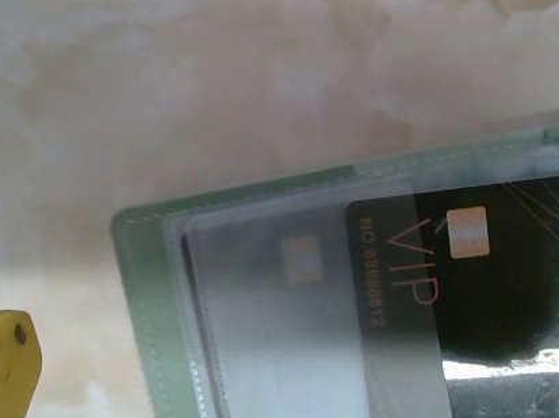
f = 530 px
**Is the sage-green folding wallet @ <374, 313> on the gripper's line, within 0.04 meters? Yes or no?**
Yes.

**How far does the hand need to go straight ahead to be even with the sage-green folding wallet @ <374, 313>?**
0.028 meters.

